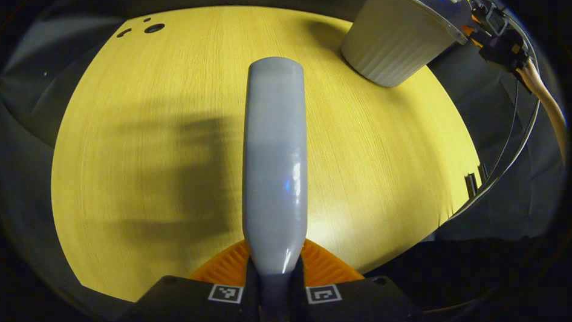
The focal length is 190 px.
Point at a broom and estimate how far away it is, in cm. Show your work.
Pixel: (275, 158)
Endpoints: (243, 210), (307, 210)
Size in pixels = 307 - 243 = 64 px
Real size ≈ 3.6 cm
Depth = focal length · real size / size in pixels = 190 · 3.6 / 64 = 10.7 cm
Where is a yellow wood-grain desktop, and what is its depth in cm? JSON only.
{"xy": [144, 128], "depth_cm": 23.7}
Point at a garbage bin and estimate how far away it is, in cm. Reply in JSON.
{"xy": [395, 40], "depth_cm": 24.5}
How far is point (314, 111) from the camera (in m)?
0.314
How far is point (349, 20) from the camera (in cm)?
45.6
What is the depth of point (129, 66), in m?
0.272
